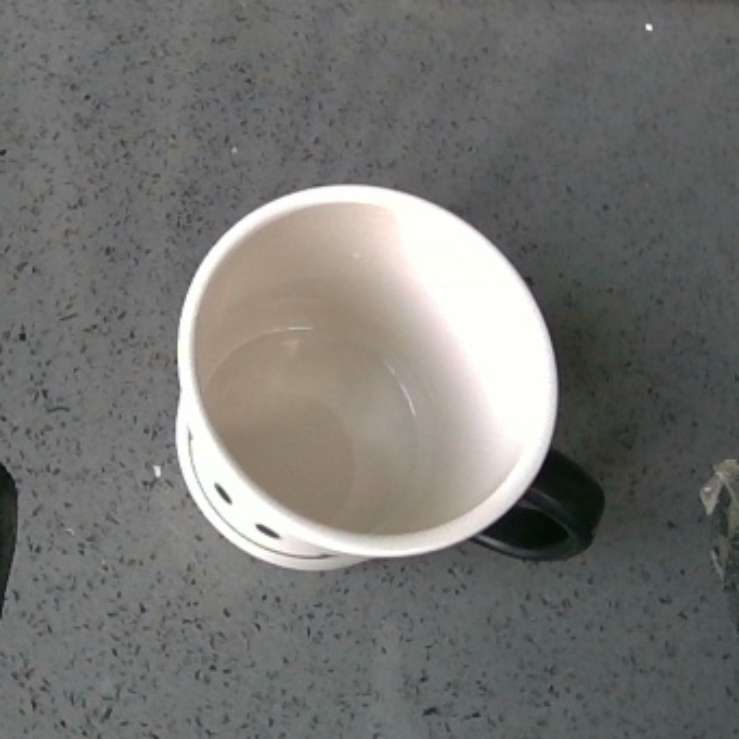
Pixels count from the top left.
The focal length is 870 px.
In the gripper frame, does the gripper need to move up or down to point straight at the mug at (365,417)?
down

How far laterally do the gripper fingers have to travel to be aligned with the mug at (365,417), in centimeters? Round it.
2 centimeters right

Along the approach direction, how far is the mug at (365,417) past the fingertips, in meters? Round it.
0.15 meters

